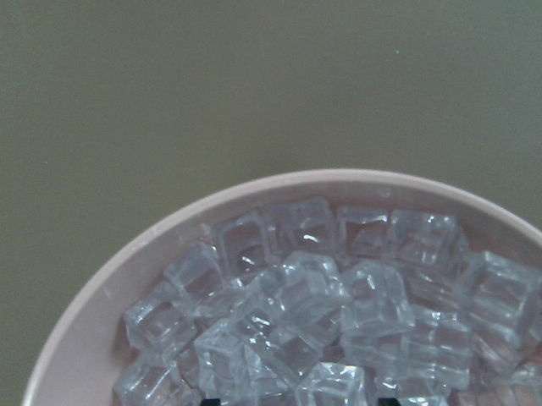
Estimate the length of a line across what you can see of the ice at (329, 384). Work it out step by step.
Real span: about 2.6 cm
Edges: (300, 384), (364, 384)
Span in pixels = 364 - 300 = 64 px
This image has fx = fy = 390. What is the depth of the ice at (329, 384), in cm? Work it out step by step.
Depth = focal length * real span / span in pixels = 390 * 2.6 / 64 = 15.8 cm
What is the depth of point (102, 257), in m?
0.214
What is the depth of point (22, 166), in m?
0.212
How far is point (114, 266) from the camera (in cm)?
12.4
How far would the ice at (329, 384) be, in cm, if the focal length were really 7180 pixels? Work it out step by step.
Depth = focal length * real span / span in pixels = 7180 * 2.6 / 64 = 291.7 cm
